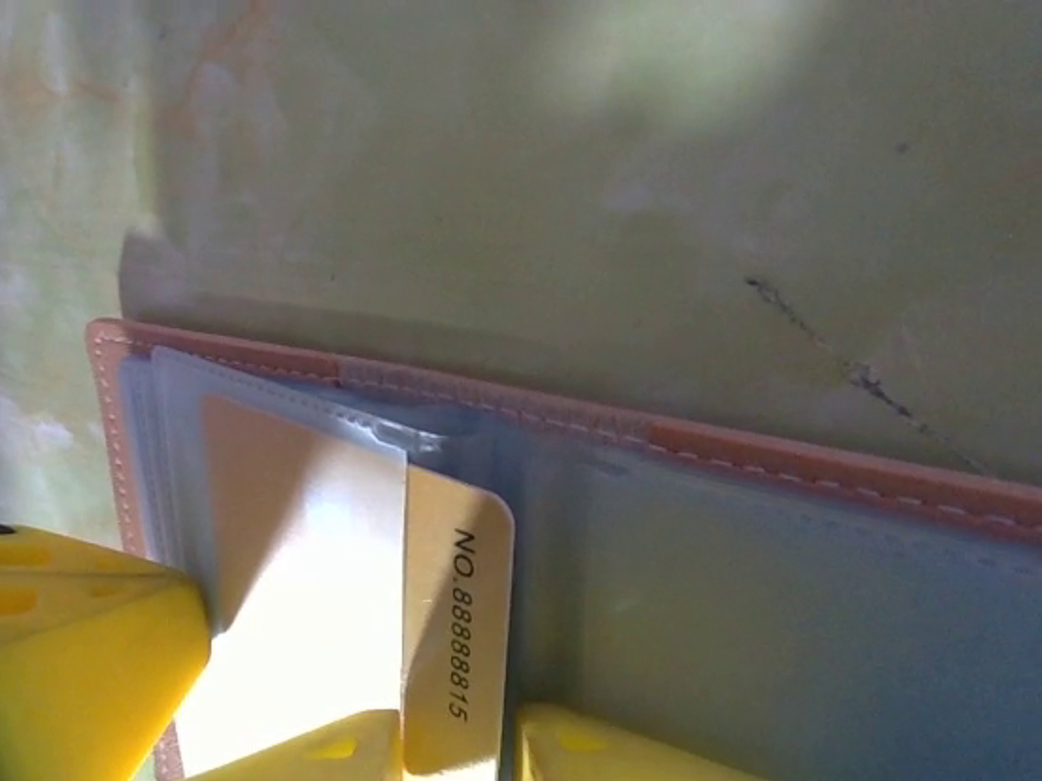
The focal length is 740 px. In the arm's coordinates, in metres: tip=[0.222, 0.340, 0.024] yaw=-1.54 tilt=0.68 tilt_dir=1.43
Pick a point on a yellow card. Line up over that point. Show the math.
Yellow card: at (452, 632)
Where the gripper would land: (457, 741)
Error right in the image: about 0.001 m
Error up in the image: about 0.017 m
Image right, in the arm's axes = (cos(yaw), sin(yaw)) = (cos(-1.54), sin(-1.54)) = (0.031, -1.000)
Image up, in the arm's axes = (-sin(yaw), cos(yaw)) = (1.000, 0.031)
Move = error right * image right + error up * image up = 0.001 * (0.031, -1.000) + 0.017 * (1.000, 0.031) = (0.017, 0.000) m
New position = tip + move = (0.222, 0.340) + (0.017, 0.000) = (0.239, 0.340) m
Distance to move = sqrt(0.017^2 + 0.000^2) = 0.017 m
Already lined up (within 0.02 m)? 0.017 < 0.02, so yes
